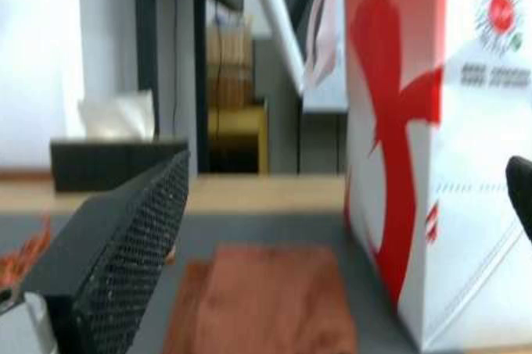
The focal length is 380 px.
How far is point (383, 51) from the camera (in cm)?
35.0
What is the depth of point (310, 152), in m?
3.576
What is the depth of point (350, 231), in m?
0.587
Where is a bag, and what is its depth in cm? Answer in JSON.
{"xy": [516, 98], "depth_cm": 30.4}
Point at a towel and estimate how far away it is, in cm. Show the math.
Pixel: (265, 325)
Edges: (166, 332), (353, 321)
Size in pixels = sqrt((353 - 166)**2 + (332 - 321)**2) = 187 px
Actual size ~ 15.8 cm
Distance from the camera = focal length * actual size / size in pixels = 380 * 15.8 / 187 = 32.1 cm
